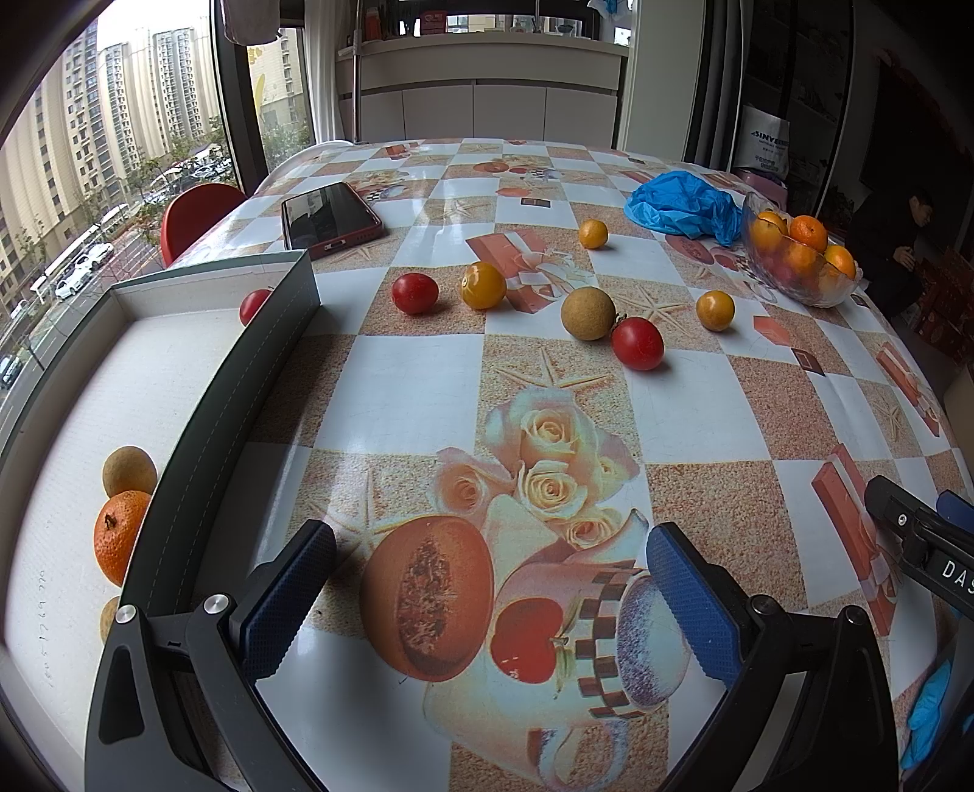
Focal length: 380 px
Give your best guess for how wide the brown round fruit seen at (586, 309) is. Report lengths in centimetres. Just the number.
2.4
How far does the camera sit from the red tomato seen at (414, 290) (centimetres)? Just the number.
16.9
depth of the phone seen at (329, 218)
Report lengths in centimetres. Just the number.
25.3
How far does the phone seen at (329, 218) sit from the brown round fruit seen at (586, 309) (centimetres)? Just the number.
22.8
